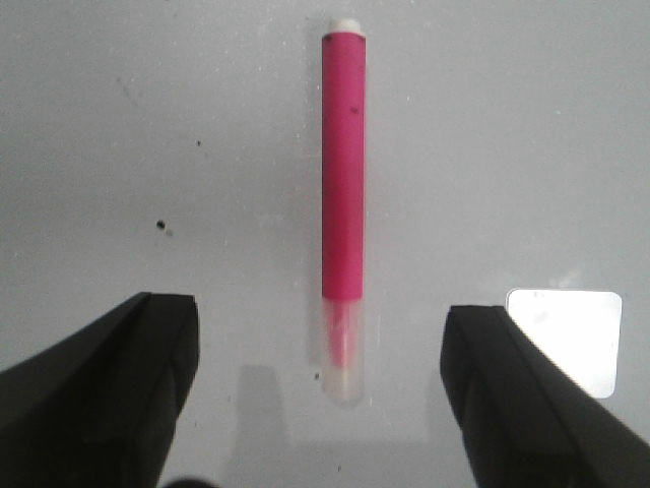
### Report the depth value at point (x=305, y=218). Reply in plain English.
Point (x=305, y=218) appears at a camera distance of 19.4 centimetres.

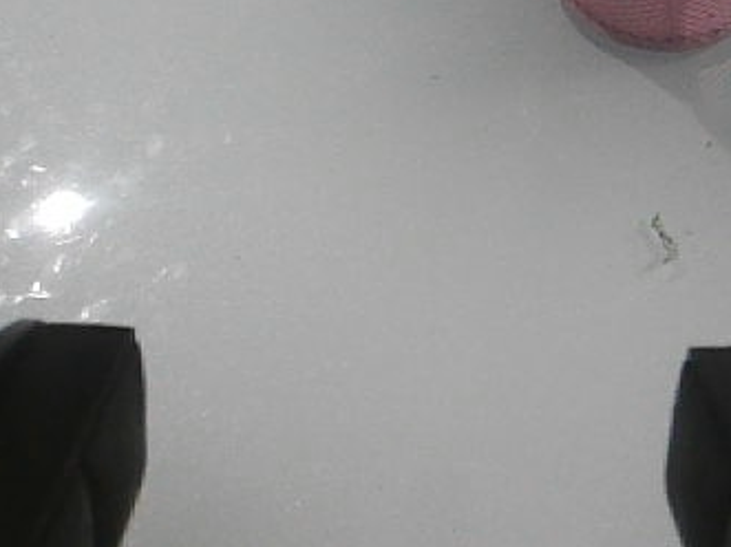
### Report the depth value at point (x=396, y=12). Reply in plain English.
Point (x=396, y=12) appears at a camera distance of 38.7 centimetres.

